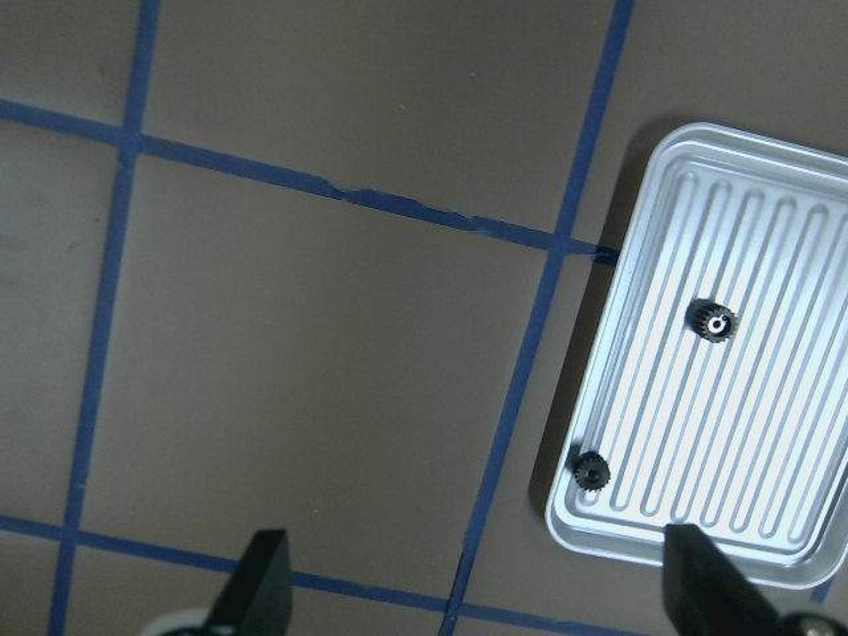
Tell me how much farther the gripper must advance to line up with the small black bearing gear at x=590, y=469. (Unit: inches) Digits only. 7.8
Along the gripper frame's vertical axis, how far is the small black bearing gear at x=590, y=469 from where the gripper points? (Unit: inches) down 2.0
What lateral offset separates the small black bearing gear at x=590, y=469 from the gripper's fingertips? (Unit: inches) right 3.3
